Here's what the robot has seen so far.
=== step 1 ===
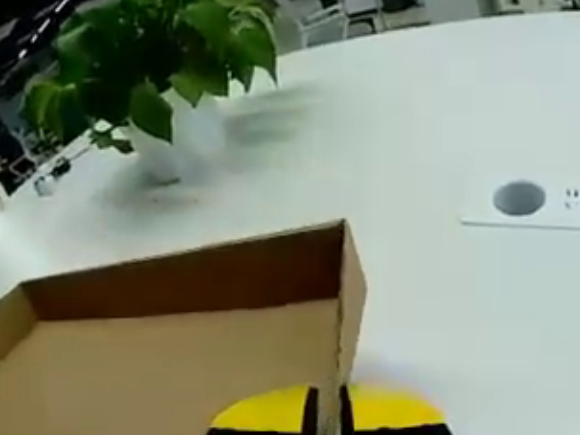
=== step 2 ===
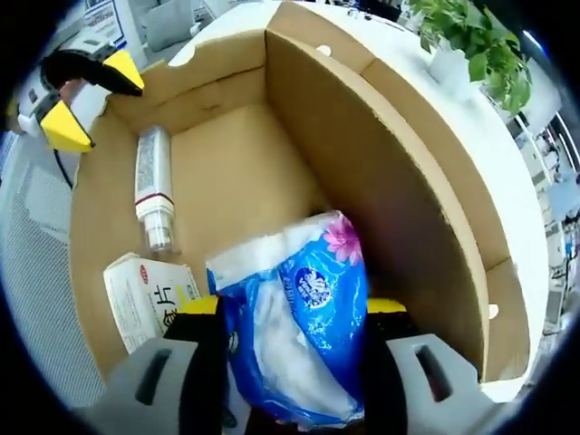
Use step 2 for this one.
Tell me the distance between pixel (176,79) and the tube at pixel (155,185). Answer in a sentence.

Between pixel (176,79) and the tube at pixel (155,185), the distance is 9.1 cm.

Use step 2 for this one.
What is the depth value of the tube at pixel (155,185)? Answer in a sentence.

The tube at pixel (155,185) sits 12.0 cm from the camera.

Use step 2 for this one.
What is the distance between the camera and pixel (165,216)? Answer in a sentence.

The estimated depth of pixel (165,216) from the camera is 12.6 cm.

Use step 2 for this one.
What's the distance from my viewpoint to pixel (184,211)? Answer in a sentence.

In camera coordinates, pixel (184,211) has a depth of 14.0 cm.

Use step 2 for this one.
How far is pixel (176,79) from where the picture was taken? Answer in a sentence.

From the lens, pixel (176,79) is about 10.9 cm away.

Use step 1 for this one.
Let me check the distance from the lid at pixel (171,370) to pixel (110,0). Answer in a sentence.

Between the lid at pixel (171,370) and pixel (110,0), the distance is 39.4 cm.

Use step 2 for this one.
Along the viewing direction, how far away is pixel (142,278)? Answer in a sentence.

As far as I can tell, pixel (142,278) is 7.2 cm from the camera.

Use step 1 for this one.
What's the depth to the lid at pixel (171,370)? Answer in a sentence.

From the lens, the lid at pixel (171,370) is about 19.1 cm away.

